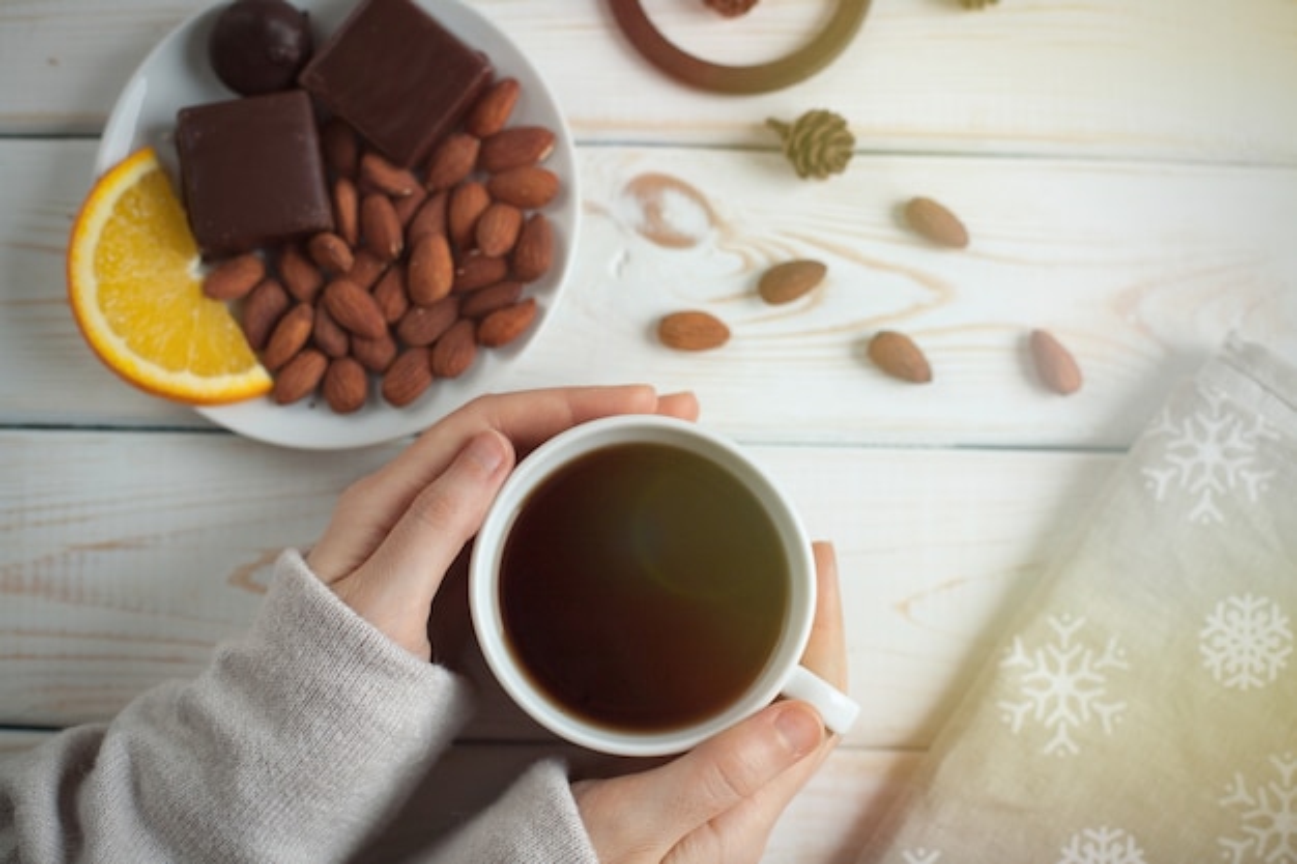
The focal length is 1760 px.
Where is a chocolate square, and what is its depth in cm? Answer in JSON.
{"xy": [251, 173], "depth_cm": 47.3}
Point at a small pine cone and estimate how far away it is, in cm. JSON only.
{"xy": [817, 144], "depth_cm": 49.3}
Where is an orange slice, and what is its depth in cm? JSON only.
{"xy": [154, 293], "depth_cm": 48.1}
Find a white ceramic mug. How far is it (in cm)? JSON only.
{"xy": [780, 655], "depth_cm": 40.9}
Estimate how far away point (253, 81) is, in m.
0.481
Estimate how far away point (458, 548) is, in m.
0.422
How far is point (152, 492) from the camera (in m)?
0.499
